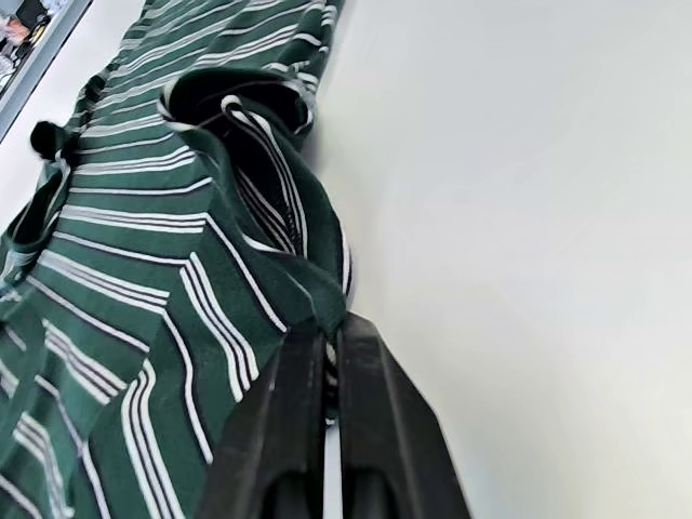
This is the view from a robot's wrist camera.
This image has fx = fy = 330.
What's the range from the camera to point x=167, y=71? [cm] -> 28.0 cm
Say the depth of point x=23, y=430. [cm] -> 19.8 cm
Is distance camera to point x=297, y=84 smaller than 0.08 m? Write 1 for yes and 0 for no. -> 0
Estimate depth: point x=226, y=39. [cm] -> 24.3 cm
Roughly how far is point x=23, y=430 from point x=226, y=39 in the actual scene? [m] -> 0.296 m
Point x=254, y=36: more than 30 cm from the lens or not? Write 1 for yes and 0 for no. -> 0
